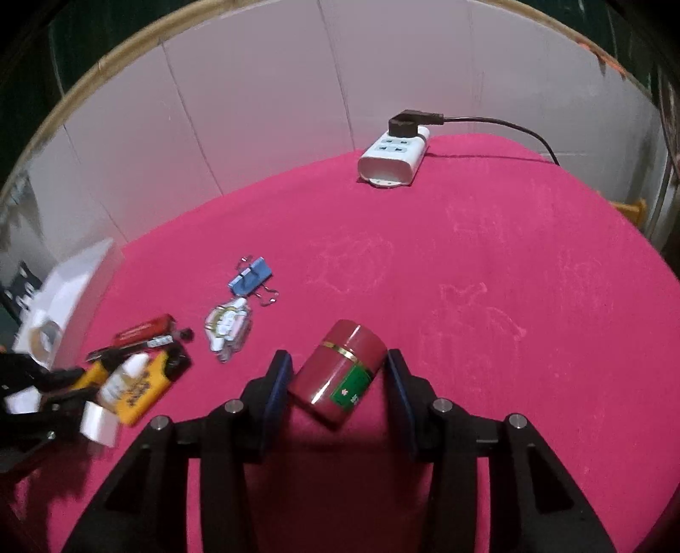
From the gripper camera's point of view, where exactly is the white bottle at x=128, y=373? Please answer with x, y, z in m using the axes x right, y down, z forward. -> (-0.152, 0.063, 0.137)
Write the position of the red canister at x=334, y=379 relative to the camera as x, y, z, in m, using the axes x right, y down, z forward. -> (-0.001, 0.035, 0.096)
